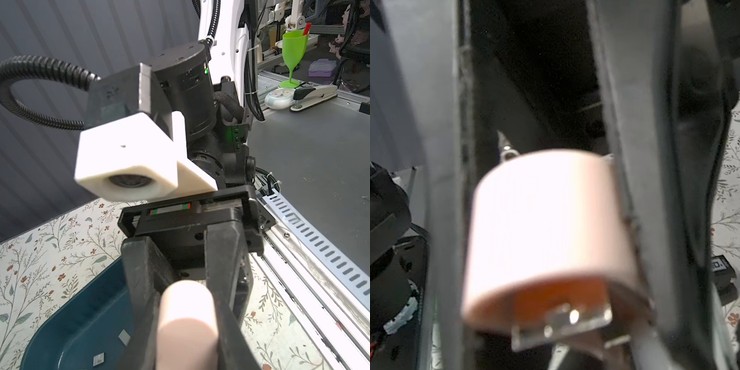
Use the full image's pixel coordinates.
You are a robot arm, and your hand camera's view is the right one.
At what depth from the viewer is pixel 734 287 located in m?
0.370

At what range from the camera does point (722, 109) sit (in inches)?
3.61

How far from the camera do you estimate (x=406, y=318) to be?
0.456 metres

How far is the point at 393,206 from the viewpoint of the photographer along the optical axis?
413 millimetres

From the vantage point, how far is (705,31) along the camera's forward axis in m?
0.087

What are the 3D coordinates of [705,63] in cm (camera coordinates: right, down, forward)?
(3.8, -2.9, 9.2)

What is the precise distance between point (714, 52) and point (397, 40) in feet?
0.228

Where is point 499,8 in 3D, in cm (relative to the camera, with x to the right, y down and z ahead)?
(-1.3, -3.9, 9.5)

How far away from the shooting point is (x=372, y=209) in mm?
400

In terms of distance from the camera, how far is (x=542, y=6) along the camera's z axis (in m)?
0.094

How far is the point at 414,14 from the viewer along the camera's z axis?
3.35 inches

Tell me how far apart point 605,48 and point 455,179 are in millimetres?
29

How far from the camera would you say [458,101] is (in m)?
0.071

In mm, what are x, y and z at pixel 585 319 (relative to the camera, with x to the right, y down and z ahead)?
(4, 15, 52)
